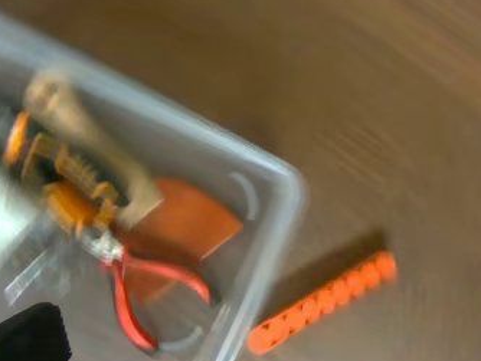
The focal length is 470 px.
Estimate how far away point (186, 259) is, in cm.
36.0
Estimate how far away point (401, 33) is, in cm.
37.2
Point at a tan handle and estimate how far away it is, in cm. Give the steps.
Pixel: (51, 99)
Edges: (36, 76), (146, 213)
Apparent size = √((146 - 36)² + (213 - 76)²) = 176 px
Real size ≈ 14.1 cm
Distance = focal length × real size / apparent size = 470 × 14.1 / 176 = 37.7 cm
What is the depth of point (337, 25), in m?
0.372
